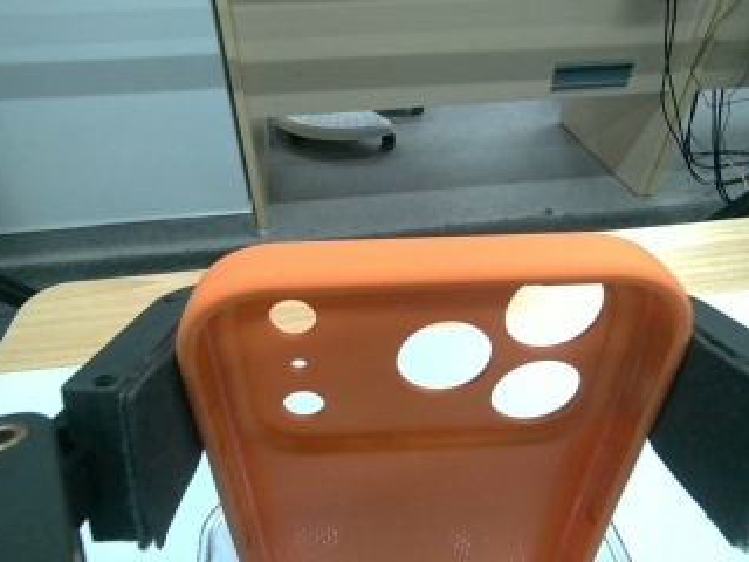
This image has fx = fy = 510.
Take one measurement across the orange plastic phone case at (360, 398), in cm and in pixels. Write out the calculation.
Physical span ≈ 7.5 cm
Endpoints: (190, 398), (661, 398)
Span in the image = 661 - 190 = 471 px
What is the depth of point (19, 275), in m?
1.308
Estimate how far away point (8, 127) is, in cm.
116.5
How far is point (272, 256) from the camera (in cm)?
7.3
